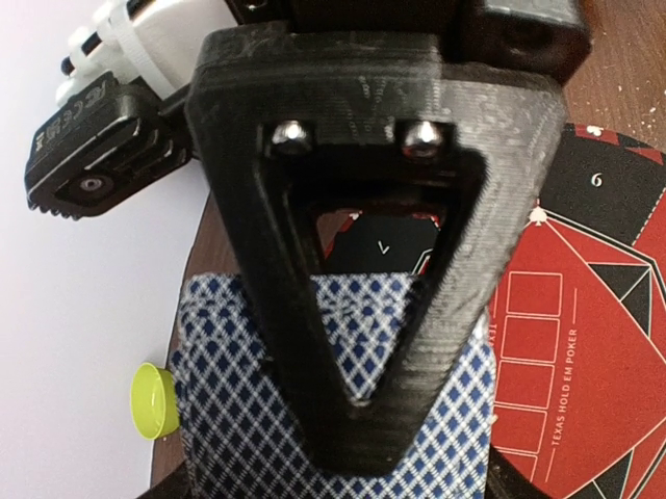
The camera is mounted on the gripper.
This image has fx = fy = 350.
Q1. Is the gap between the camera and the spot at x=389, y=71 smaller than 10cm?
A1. Yes.

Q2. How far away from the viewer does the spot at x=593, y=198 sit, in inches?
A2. 9.7in.

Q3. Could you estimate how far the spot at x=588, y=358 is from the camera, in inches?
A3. Roughly 8.6in.

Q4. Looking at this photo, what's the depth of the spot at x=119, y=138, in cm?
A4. Its depth is about 7.8cm.

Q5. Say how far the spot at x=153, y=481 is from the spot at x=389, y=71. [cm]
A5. Looks like 65.4cm.

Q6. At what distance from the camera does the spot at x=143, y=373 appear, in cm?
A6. Roughly 44.7cm from the viewpoint.

